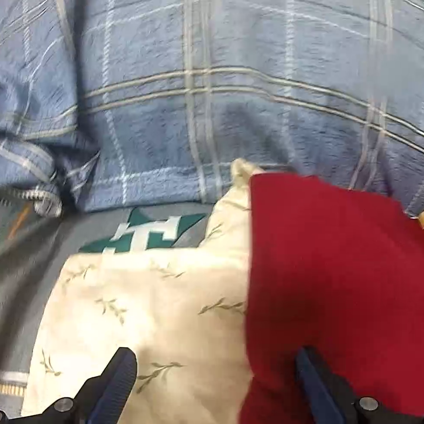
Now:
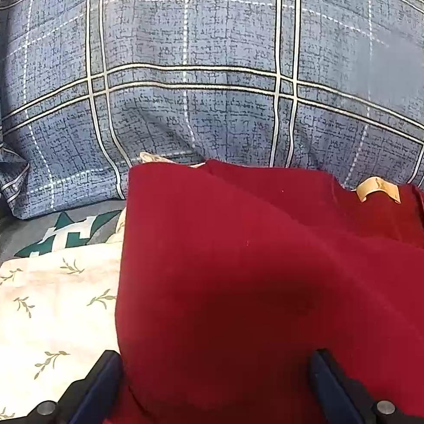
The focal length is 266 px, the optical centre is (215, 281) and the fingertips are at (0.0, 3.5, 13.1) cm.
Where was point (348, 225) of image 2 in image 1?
[419, 250]
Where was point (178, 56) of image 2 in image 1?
[282, 69]
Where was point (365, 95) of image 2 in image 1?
out of view
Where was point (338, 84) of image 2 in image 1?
[415, 121]
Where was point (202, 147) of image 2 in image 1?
[296, 162]
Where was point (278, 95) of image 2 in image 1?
[369, 124]
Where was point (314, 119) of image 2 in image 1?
[394, 151]
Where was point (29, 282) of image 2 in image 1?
[108, 281]
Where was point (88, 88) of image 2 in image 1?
[187, 83]
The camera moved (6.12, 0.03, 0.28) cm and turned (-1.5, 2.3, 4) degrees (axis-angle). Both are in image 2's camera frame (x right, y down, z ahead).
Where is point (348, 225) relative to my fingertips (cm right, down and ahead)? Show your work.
Same point in image 1: (419, 250)
Lens distortion: too large to triangulate
Depth by eye ≈ 17.3 cm
Right of the camera ≈ 9.7 cm
Down from the camera ≈ -4.1 cm
Offset = (right, down, depth) - fingertips = (9.7, -4.1, 17.3) - (0.0, 3.5, 13.1) = (9.7, -7.6, 4.2) cm
Is that point where the fingertips would close? no
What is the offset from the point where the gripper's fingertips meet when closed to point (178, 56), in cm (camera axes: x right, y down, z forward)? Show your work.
Same point in image 1: (282, 69)
Lens distortion: too large to triangulate
Depth by eye ≈ 14.2 cm
Right of the camera ≈ -2.8 cm
Down from the camera ≈ -16.5 cm
Offset = (right, down, depth) - fingertips = (-2.8, -16.5, 14.2) - (0.0, 3.5, 13.1) = (-2.8, -20.0, 1.1) cm
Is that point where the fingertips would close? no
